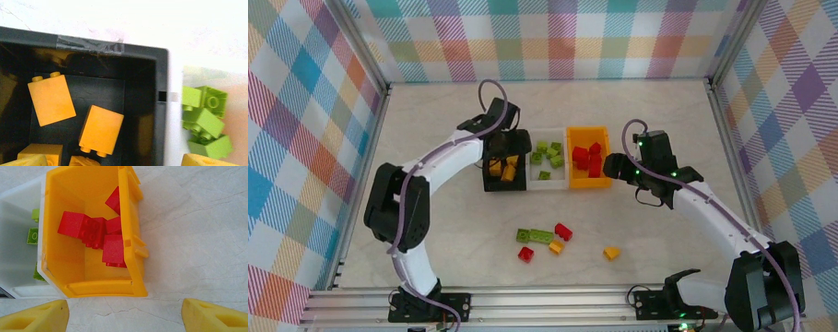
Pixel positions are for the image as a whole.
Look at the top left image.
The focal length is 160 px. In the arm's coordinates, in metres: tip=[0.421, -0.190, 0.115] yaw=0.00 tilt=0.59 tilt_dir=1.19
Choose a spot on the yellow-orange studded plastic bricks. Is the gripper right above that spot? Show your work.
Yellow-orange studded plastic bricks: pixel (51, 101)
Spot straight below the gripper: (99, 146)
Gap right in the picture ≈ -0.040 m
Gap up in the picture ≈ 0.040 m
Picture right, in the arm's axes = (cos(yaw), sin(yaw)) = (cos(0.00), sin(0.00)) = (1.000, 0.000)
Picture up, in the arm's axes = (-sin(yaw), cos(yaw)) = (0.000, 1.000)
Move = gap right × picture right + gap up × picture up = -0.040 × (1.000, 0.000) + 0.040 × (0.000, 1.000) = (-0.040, 0.040) m
Goal = tip + move = (0.421, -0.190) + (-0.040, 0.040) = (0.381, -0.150) m
Length of the move = √((-0.040)² + 0.040²) = 0.057 m
Lined up (within 0.02 m)? 0.057 ≥ 0.02, so no
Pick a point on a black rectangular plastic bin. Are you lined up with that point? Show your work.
Black rectangular plastic bin: pixel (162, 126)
Spot straight below the gripper: (99, 146)
Gap right in the picture ≈ 0.037 m
Gap up in the picture ≈ 0.019 m
Picture right, in the arm's axes = (cos(yaw), sin(yaw)) = (cos(0.00), sin(0.00)) = (1.000, 0.000)
Picture up, in the arm's axes = (-sin(yaw), cos(yaw)) = (0.000, 1.000)
Move = gap right × picture right + gap up × picture up = 0.037 × (1.000, 0.000) + 0.019 × (0.000, 1.000) = (0.037, 0.019) m
Goal = tip + move = (0.421, -0.190) + (0.037, 0.019) = (0.458, -0.171) m
Length of the move = √(0.037² + 0.019²) = 0.042 m
Lined up (within 0.02 m)? 0.042 ≥ 0.02, so no
